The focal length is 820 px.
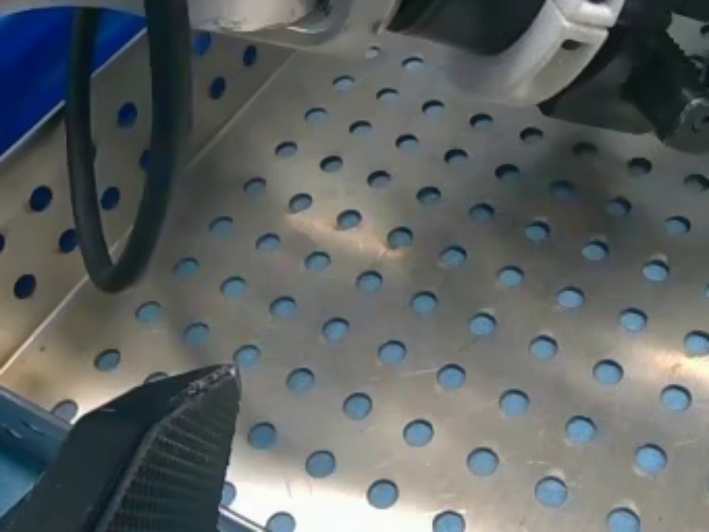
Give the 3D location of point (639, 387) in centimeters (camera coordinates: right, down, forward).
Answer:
(6.4, 2.8, 18.1)

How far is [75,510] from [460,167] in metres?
0.177

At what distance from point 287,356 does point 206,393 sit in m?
0.106

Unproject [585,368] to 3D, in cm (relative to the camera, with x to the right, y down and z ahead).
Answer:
(5.3, 2.4, 18.6)

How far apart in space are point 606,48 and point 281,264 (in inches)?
3.77

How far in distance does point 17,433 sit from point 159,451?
116 mm

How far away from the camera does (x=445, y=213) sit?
0.723 feet

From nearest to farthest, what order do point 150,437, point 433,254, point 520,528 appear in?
point 150,437
point 520,528
point 433,254

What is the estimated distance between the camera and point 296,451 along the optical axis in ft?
0.601

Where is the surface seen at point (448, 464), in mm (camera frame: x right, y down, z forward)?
(20, 43, 176)

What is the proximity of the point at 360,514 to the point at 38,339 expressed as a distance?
0.096 meters

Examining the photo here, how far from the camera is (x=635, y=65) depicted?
0.622 ft

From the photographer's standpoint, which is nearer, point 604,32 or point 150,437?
point 150,437

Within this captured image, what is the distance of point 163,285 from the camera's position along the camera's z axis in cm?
21.8

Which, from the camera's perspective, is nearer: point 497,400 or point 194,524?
point 194,524

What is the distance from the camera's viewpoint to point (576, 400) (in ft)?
0.594

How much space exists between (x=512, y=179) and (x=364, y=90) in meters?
0.058

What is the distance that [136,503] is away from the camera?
0.240ft

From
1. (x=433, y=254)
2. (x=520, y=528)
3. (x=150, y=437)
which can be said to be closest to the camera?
(x=150, y=437)

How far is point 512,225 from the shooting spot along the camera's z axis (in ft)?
0.704

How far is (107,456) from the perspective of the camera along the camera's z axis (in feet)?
0.246

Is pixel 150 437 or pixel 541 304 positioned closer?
pixel 150 437

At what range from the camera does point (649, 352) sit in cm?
18.6
